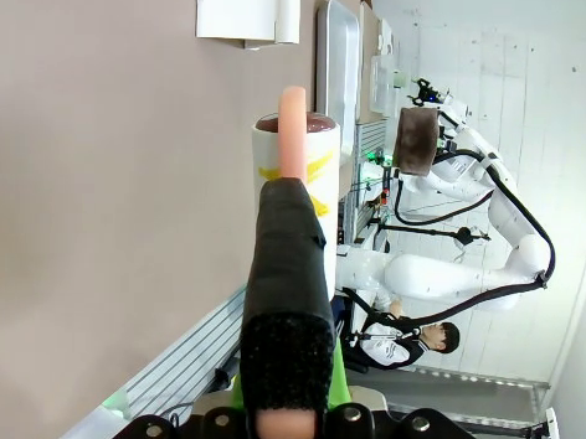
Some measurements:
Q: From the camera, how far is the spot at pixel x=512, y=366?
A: approx. 392.0 centimetres
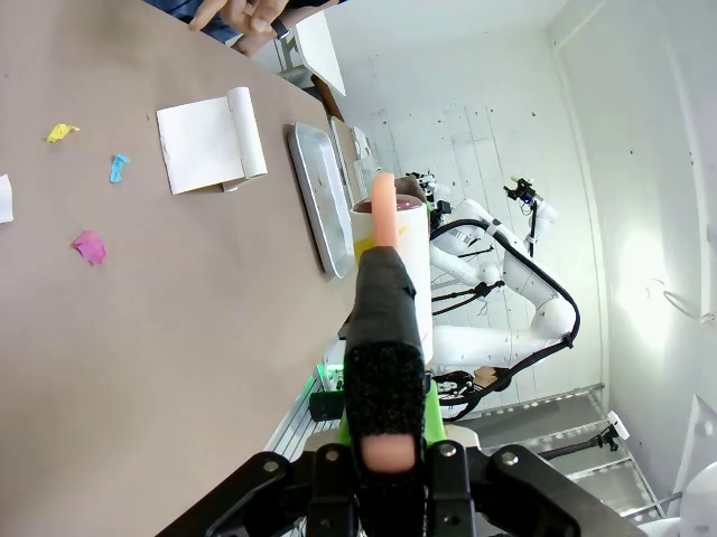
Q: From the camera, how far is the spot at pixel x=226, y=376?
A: approx. 45.4 centimetres
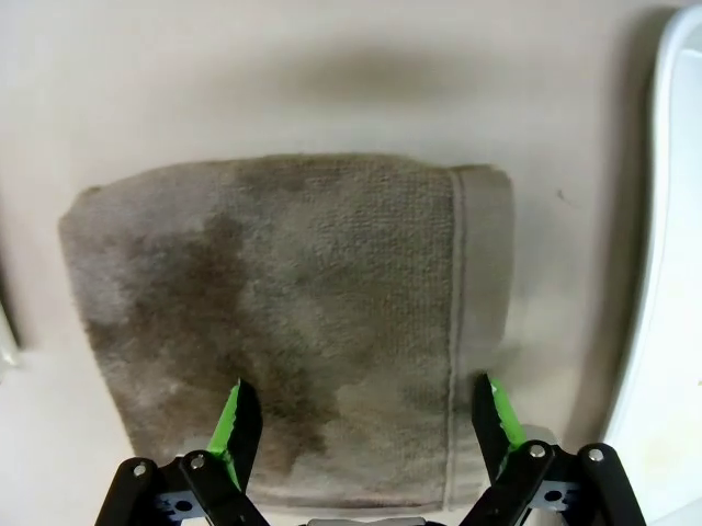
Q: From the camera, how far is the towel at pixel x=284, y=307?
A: approx. 13.8 centimetres
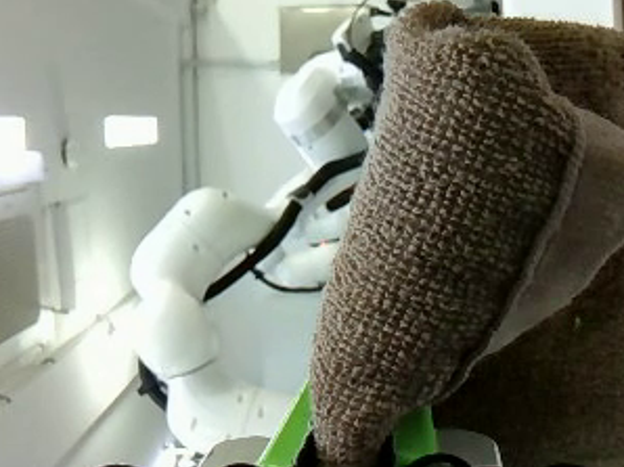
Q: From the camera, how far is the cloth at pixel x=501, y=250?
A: approx. 12.4 centimetres
